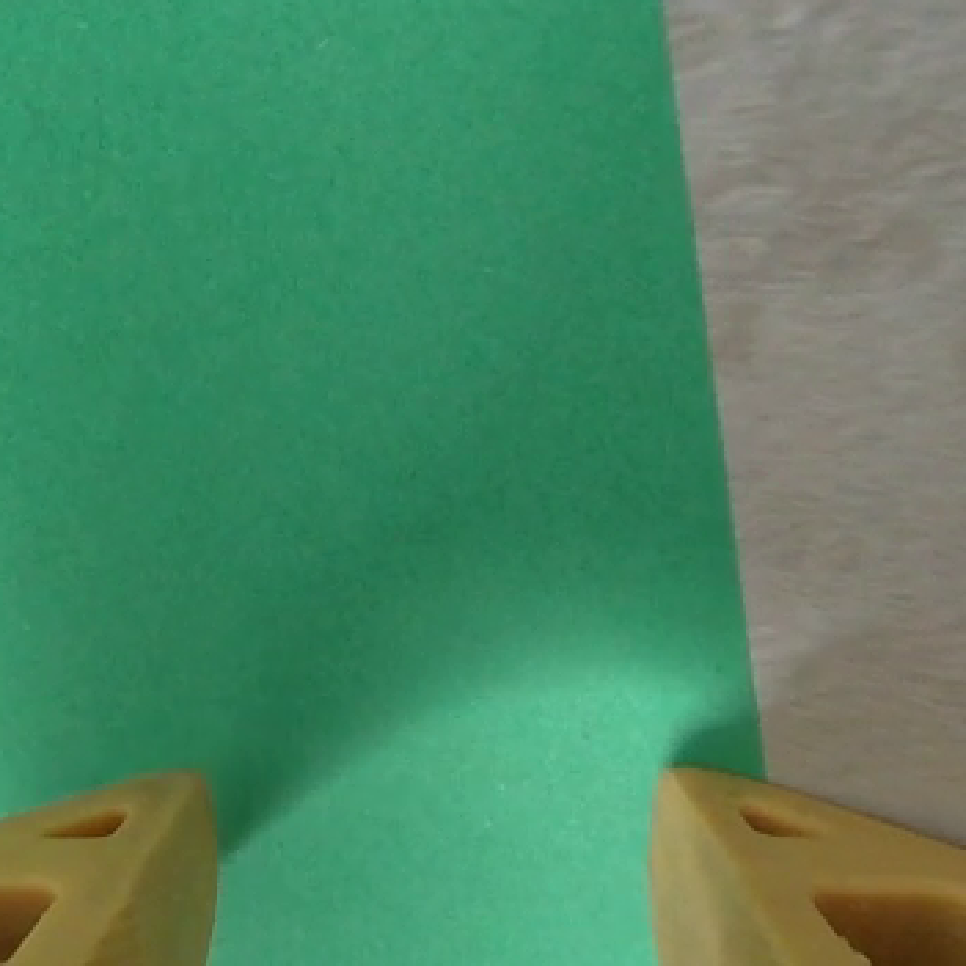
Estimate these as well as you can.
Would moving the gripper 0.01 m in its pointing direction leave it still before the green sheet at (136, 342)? yep
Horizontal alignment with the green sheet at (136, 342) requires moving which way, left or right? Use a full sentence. Relative to the gripper, the green sheet at (136, 342) is on the left.
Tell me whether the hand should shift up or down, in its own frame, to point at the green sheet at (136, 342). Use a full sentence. In the end effector's frame, the vertical direction toward the green sheet at (136, 342) is up.
